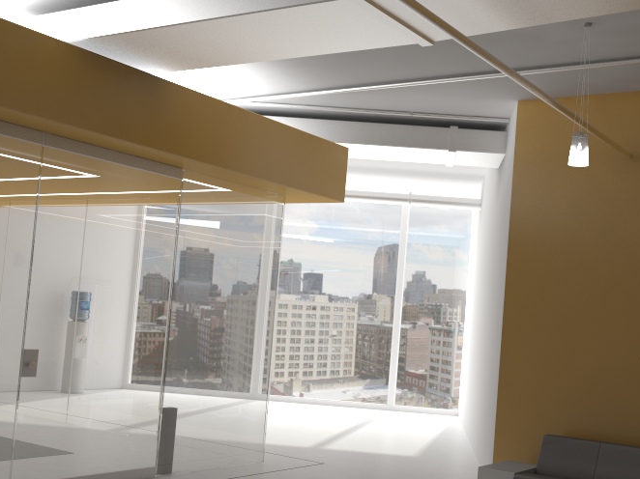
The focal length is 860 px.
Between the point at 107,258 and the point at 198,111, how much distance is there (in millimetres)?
1728

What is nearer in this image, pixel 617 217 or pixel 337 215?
pixel 617 217

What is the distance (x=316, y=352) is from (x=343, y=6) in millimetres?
12469

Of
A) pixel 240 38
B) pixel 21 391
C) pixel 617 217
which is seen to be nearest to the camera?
pixel 240 38

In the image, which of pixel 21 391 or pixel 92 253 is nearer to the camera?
pixel 21 391

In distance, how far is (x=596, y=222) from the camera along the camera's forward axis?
30.1ft

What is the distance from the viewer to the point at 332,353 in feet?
58.8

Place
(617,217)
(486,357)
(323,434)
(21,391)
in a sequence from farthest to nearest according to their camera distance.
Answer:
(323,434) > (486,357) > (617,217) > (21,391)

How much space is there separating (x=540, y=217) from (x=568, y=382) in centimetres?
187

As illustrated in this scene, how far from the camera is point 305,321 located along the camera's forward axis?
18.0 m

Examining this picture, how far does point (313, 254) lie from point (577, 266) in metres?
9.41

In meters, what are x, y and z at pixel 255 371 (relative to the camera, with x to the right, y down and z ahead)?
(-0.77, 1.59, 10.31)

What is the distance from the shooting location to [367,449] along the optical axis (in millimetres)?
12009

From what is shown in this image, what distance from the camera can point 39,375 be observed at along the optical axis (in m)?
7.96

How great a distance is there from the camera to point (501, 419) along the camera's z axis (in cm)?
953

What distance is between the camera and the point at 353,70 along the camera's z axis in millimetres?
9379

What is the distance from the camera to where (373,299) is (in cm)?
1794

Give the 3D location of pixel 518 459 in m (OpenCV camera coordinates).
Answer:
(2.21, 2.45, 9.35)

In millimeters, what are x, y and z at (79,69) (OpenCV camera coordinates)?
(-2076, -1476, 7691)

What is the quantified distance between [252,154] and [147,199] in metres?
1.27

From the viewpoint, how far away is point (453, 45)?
824 centimetres

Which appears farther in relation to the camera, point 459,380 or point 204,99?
point 459,380

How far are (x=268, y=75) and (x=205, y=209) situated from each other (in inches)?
66.6
